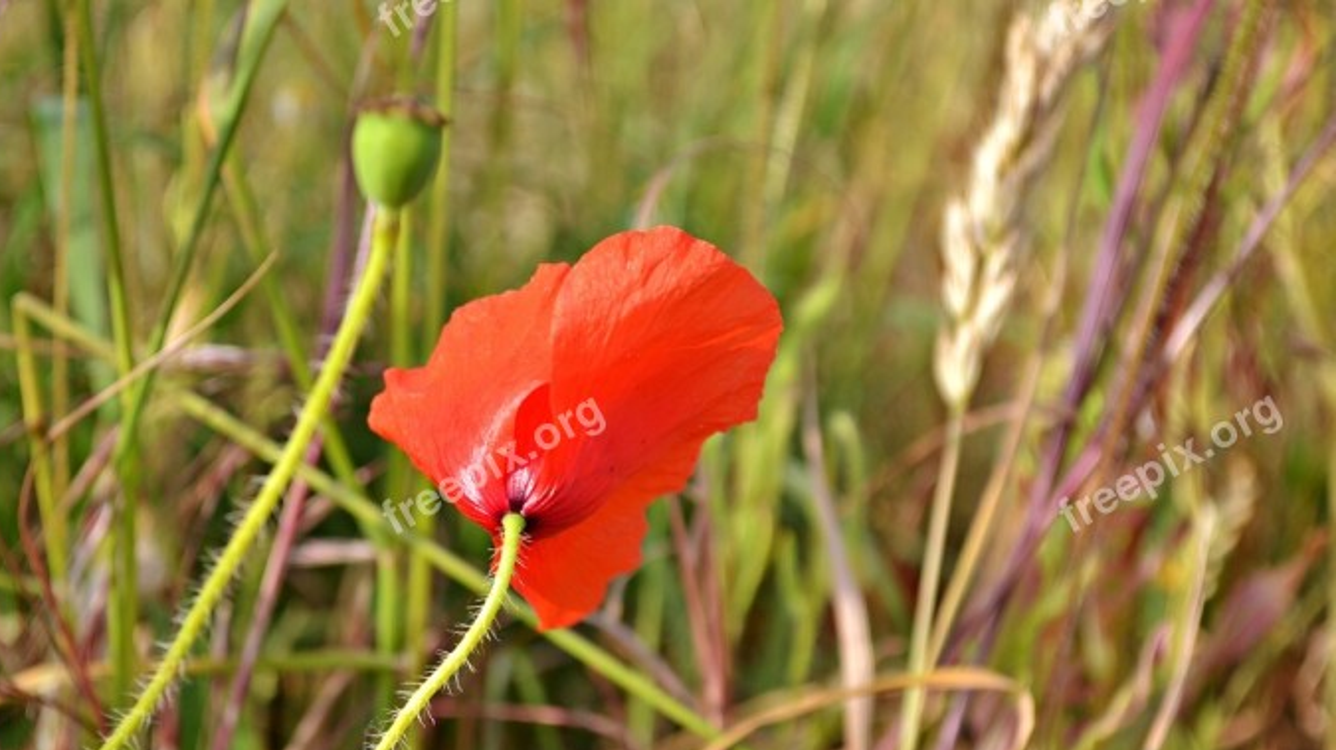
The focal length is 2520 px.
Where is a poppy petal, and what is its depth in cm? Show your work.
Position in the image: (652, 359)
Opposite edges: (561, 525), (715, 248)
Size in the image = √((715 − 561)² + (525 − 248)²) = 317 px
Real size ≈ 4.2 cm
Depth = focal length × real size / size in the image = 2520 × 4.2 / 317 = 33.4 cm
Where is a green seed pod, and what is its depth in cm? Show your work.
Position in the image: (396, 149)
Opposite edges: (381, 206), (412, 99)
Size in the image = √((412 − 381)² + (206 − 99)²) = 111 px
Real size ≈ 1.5 cm
Depth = focal length × real size / size in the image = 2520 × 1.5 / 111 = 34.1 cm
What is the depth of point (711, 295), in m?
0.332
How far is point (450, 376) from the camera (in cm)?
33.2
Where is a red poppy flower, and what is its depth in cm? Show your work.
Position in the image: (586, 402)
Opposite edges: (464, 509), (741, 268)
Size in the image = √((741 − 464)² + (509 − 268)²) = 367 px
Real size ≈ 4.9 cm
Depth = focal length × real size / size in the image = 2520 × 4.9 / 367 = 33.6 cm
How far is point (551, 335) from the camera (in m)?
0.329
